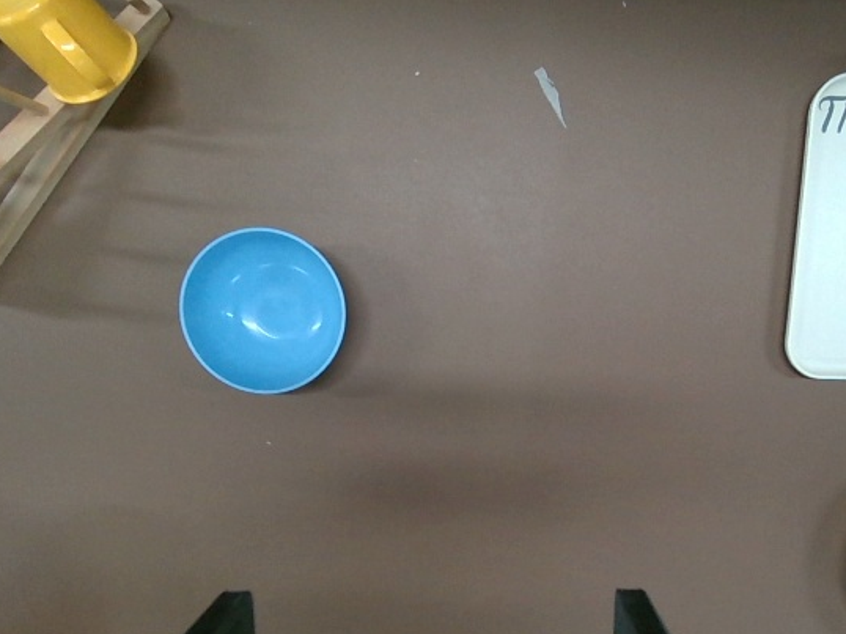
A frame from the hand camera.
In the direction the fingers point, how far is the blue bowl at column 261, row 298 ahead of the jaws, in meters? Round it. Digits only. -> 0.37
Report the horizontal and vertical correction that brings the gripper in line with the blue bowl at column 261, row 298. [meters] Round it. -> left 0.18, up 0.09
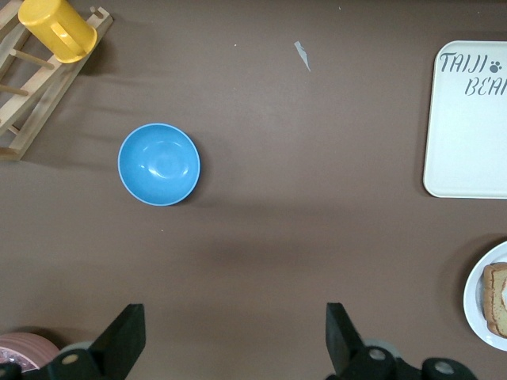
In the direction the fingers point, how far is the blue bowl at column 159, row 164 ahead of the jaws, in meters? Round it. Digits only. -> 0.38
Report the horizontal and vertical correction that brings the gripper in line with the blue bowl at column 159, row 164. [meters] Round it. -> left 0.16, up 0.08
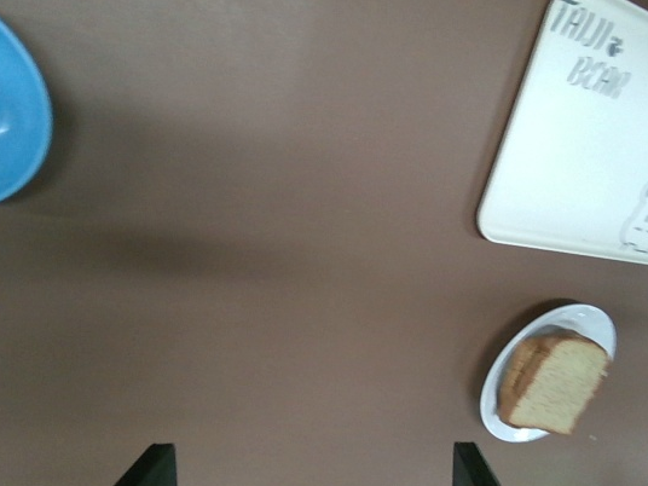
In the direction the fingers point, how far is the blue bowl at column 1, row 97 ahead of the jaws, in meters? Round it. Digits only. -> 0.16
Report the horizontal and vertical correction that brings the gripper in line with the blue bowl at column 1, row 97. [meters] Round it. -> left 0.22, up 0.17
